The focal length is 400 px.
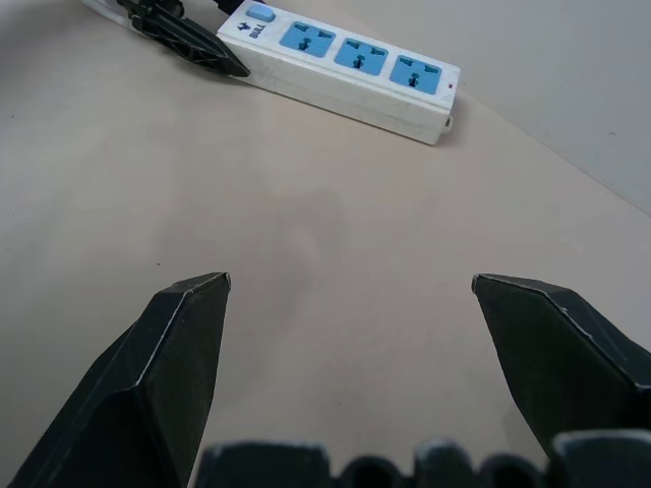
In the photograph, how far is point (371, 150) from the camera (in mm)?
311

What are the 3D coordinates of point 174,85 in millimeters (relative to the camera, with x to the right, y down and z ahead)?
(-109, -121, 308)

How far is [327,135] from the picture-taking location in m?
0.31

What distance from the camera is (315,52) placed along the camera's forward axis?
302 mm

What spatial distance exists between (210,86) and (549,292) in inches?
11.95

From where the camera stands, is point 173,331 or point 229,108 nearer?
point 173,331

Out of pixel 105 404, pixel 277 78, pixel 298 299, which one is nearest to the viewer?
pixel 105 404

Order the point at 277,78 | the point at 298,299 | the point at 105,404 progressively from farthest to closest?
the point at 277,78
the point at 298,299
the point at 105,404

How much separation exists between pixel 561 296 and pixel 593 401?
0.02 m

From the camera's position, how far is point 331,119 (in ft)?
1.06

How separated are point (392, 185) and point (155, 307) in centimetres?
24.2

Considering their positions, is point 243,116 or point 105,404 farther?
point 243,116

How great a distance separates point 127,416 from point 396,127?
30.0 centimetres

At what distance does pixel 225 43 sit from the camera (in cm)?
29.6

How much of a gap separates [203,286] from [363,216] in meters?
0.20

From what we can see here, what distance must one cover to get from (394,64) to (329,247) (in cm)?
15.9

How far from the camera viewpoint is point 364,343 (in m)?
0.22

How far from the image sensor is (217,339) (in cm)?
9.3

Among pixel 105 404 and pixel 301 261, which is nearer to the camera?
pixel 105 404

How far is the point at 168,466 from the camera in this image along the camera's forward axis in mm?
65

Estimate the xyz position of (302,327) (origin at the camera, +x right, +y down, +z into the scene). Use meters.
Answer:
(-0.009, 0.046, 0.223)

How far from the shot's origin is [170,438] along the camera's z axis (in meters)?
0.06

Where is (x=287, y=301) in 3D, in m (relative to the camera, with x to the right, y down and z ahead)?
(-0.018, 0.032, 0.230)
